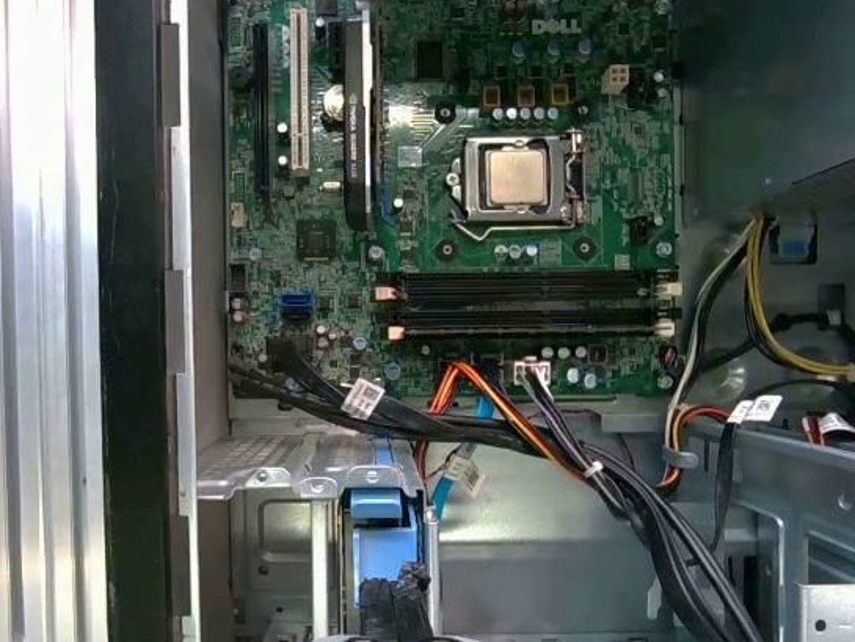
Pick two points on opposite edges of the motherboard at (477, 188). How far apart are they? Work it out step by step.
Actual size ≈ 24.3 cm
Endpoints: (229, 188), (675, 188)
Apparent size = 675 − 229 = 446 px
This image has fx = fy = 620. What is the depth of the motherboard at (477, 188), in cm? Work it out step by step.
Distance = focal length × actual size ÷ apparent size = 620 × 24.3 ÷ 446 = 33.8 cm
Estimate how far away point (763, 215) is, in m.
0.32
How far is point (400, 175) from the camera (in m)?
0.34
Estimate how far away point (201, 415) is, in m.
0.29
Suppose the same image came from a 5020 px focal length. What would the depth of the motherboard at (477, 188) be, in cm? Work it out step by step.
Distance = focal length × actual size ÷ apparent size = 5020 × 24.3 ÷ 446 = 273.5 cm
